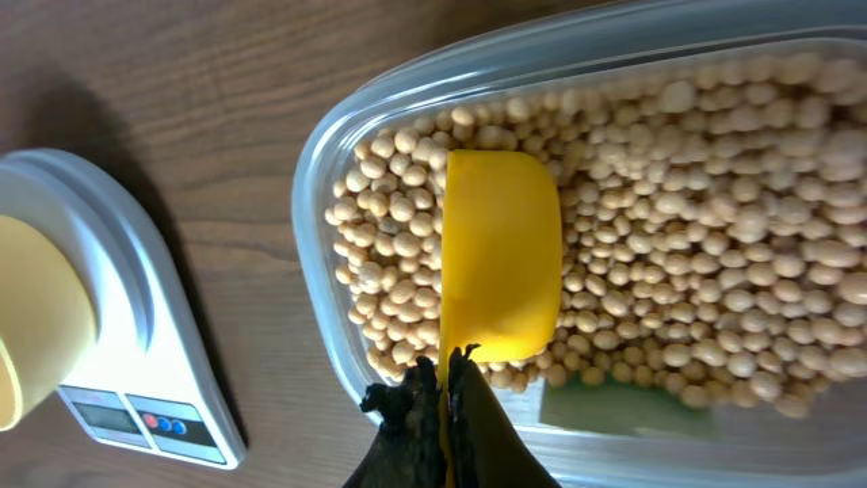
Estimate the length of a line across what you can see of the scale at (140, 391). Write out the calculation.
Actual size ≈ 21.9 cm
Edges: (46, 149), (166, 456)
Apparent size = √((166 − 46)² + (456 − 149)²) = 330 px
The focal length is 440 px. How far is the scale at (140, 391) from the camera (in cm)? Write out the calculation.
Depth = focal length × actual size ÷ apparent size = 440 × 21.9 ÷ 330 = 29.2 cm
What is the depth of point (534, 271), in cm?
11.3
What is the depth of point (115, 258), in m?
0.23
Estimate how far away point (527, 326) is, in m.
0.11
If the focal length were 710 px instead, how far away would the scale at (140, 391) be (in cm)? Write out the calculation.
Depth = focal length × actual size ÷ apparent size = 710 × 21.9 ÷ 330 = 47.1 cm
